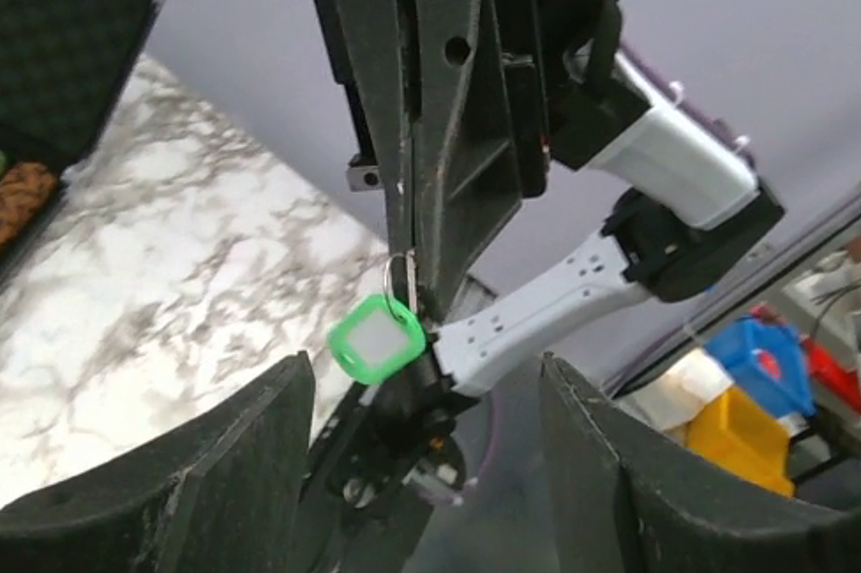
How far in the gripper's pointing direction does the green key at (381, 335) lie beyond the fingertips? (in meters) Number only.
0.033
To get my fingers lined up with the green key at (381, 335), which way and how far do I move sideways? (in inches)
0.5 left
